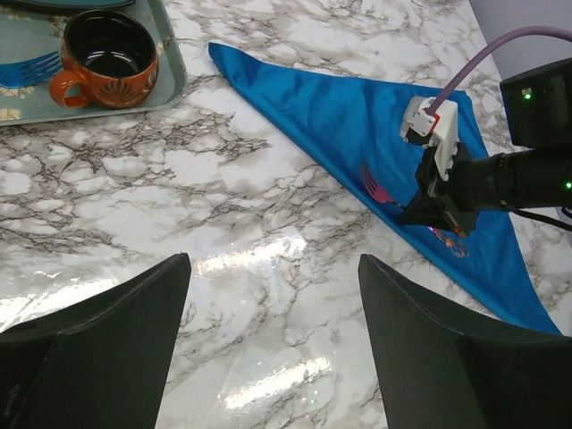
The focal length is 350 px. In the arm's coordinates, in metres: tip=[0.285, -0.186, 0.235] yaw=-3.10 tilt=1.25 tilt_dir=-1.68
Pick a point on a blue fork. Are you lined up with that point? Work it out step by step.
Blue fork: pixel (22, 70)
Spot straight below the gripper: (187, 307)
Offset right in the picture ≈ -0.173 m
Offset up in the picture ≈ 0.205 m
Picture right, in the arm's axes = (cos(yaw), sin(yaw)) = (cos(-3.10), sin(-3.10)) = (-0.999, -0.042)
Picture up, in the arm's axes = (-sin(yaw), cos(yaw)) = (0.042, -0.999)
Move = offset right × picture right + offset up × picture up = -0.173 × (-0.999, -0.042) + 0.205 × (0.042, -0.999) = (0.181, -0.198) m
Goal = tip + move = (0.285, -0.186) + (0.181, -0.198) = (0.466, -0.384) m
Distance to move = √(0.181² + (-0.198)²) = 0.268 m
Lined up (within 0.02 m)? 0.268 ≥ 0.02, so no
